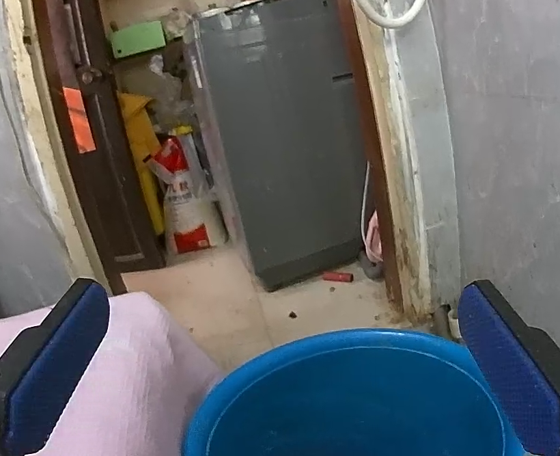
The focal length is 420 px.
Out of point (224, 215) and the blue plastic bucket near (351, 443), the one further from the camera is point (224, 215).
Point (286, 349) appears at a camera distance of 41.5 centimetres.
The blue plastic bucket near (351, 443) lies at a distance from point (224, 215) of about 125.1 centimetres.
